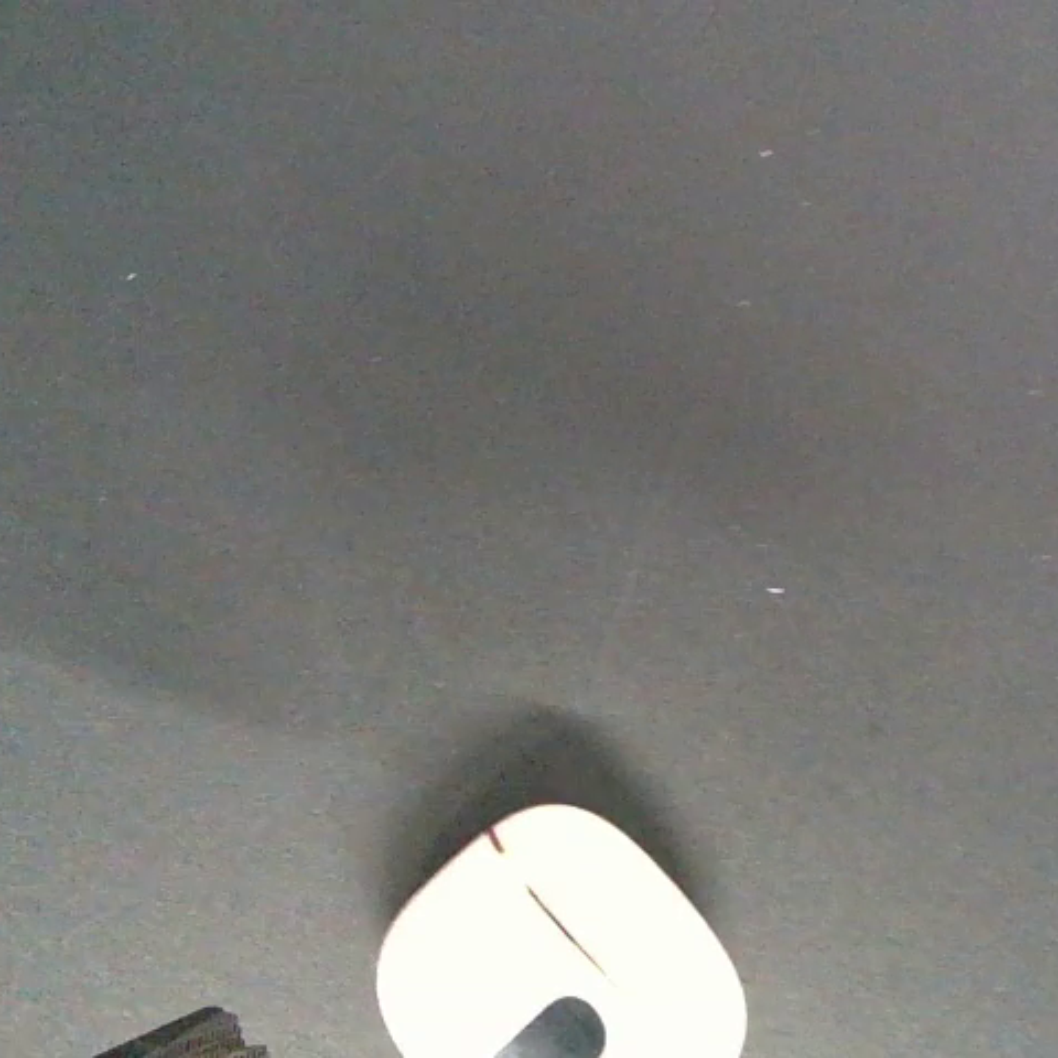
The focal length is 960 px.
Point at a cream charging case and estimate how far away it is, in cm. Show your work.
Pixel: (547, 924)
Edges: (389, 931), (710, 931)
Apparent size = 710 - 389 = 321 px
Actual size ~ 4.7 cm
Distance = focal length * actual size / apparent size = 960 * 4.7 / 321 = 14.1 cm
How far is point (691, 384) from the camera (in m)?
0.165
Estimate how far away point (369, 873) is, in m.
0.150
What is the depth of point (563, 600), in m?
0.159
